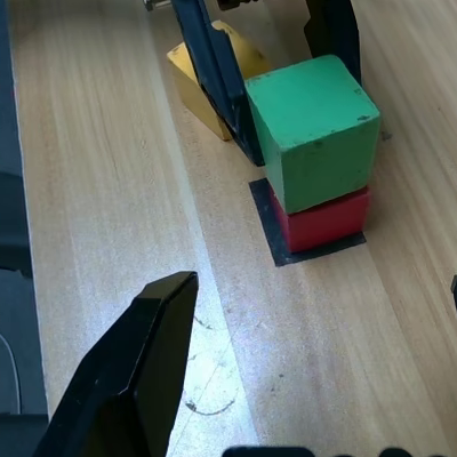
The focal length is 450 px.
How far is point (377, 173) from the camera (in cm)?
25.7
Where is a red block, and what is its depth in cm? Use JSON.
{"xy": [322, 217], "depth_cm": 21.5}
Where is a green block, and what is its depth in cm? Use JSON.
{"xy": [311, 114], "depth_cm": 17.3}
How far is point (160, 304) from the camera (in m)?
0.101
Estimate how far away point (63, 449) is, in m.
0.068
